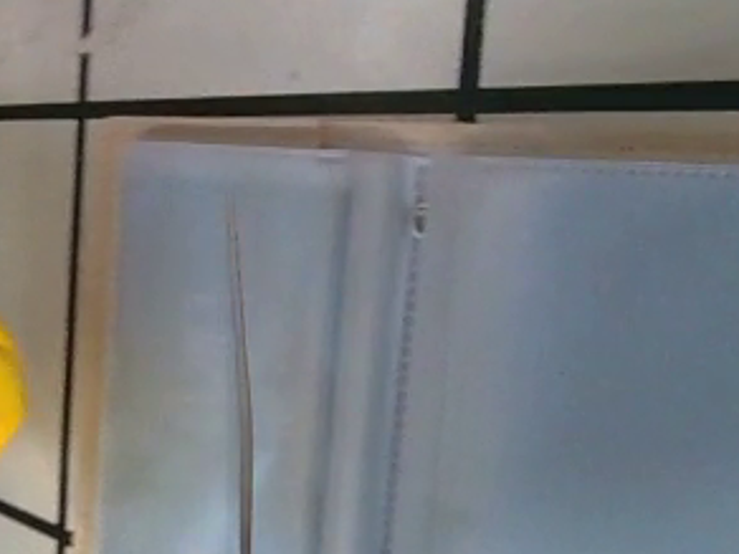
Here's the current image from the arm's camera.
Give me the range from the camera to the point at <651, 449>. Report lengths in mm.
140 millimetres
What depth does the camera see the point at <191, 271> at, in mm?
185 millimetres
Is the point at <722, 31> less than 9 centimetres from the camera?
no
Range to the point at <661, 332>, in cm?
13.9 centimetres
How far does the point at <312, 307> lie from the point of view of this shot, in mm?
172 millimetres
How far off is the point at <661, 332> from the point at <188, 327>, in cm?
8.6 centimetres
